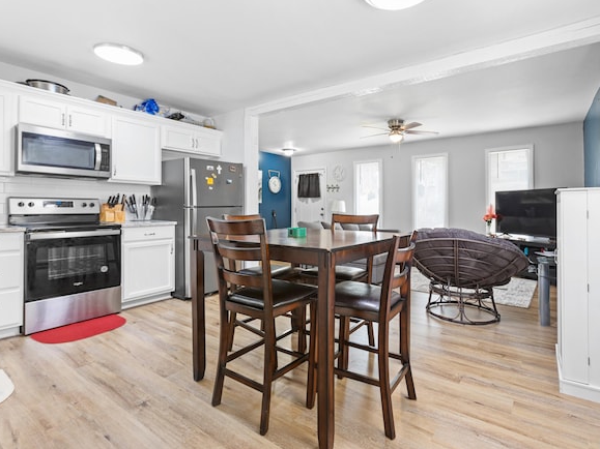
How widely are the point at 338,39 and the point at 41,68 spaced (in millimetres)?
2842

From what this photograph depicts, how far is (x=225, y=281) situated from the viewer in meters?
1.81

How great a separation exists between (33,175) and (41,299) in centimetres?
118

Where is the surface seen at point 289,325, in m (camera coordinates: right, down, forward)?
(-0.10, 0.95, 3.22)

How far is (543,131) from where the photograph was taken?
568 cm

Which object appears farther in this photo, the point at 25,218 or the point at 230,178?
the point at 230,178

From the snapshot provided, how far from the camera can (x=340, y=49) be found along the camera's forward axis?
2884mm

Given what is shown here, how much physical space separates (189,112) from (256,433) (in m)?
4.21

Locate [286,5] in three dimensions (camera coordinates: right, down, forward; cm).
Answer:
(-9, -146, 228)

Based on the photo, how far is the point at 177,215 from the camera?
403cm

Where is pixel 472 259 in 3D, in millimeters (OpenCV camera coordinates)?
(1571, 317, 3123)

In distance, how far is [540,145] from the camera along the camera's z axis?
18.7 ft

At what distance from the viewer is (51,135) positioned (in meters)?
3.15

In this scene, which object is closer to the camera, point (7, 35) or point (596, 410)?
point (596, 410)

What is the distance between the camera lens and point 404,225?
7.27 meters

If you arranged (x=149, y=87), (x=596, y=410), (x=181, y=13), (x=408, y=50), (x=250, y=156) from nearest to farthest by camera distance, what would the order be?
(x=596, y=410) → (x=181, y=13) → (x=408, y=50) → (x=149, y=87) → (x=250, y=156)

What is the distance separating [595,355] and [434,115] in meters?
3.89

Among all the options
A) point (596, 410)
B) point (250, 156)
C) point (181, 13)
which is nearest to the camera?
point (596, 410)

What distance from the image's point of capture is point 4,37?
2704 millimetres

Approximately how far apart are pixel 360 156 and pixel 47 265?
20.8ft

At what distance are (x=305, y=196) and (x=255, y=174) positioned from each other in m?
4.16

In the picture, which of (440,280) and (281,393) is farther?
(440,280)

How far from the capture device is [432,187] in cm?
690
